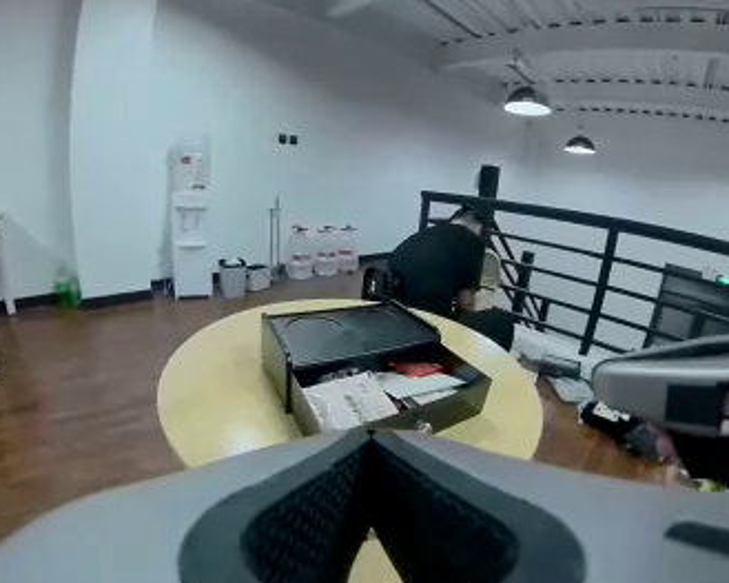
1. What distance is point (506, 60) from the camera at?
308 centimeters
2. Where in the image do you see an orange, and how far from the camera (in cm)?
I don't see any orange in this image.
